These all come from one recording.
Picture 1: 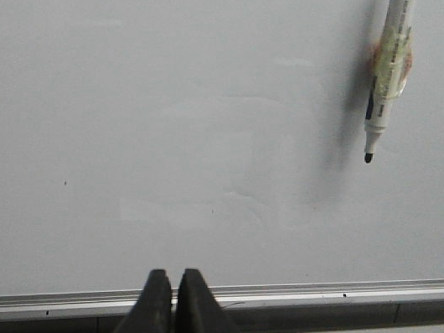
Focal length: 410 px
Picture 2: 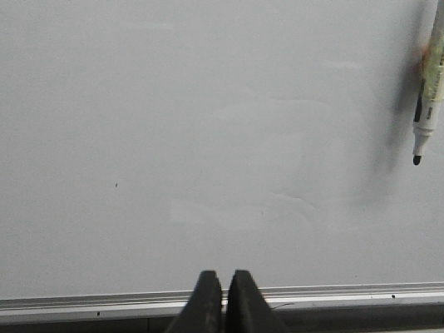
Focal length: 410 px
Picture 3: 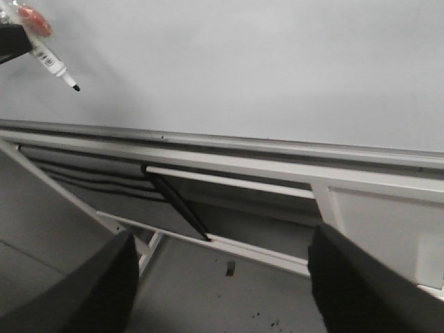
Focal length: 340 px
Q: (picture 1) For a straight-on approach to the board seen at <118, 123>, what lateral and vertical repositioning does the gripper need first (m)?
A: 0.036 m to the left and 0.012 m up
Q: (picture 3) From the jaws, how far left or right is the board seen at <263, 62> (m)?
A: 0.034 m to the right
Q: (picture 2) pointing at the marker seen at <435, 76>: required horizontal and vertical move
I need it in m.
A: 0.148 m to the right and 0.040 m up
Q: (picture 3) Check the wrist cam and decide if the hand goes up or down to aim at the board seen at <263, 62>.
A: up
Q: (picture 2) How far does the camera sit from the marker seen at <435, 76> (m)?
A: 0.286 m
